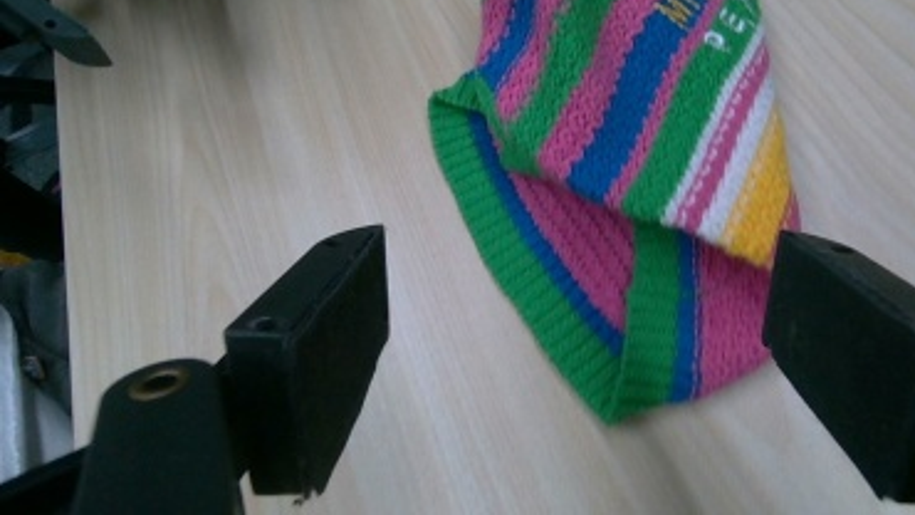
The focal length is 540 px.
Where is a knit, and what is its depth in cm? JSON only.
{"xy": [607, 125], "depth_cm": 17.8}
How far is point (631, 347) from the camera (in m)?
0.172
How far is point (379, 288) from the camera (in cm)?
9.1
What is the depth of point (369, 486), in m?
0.182
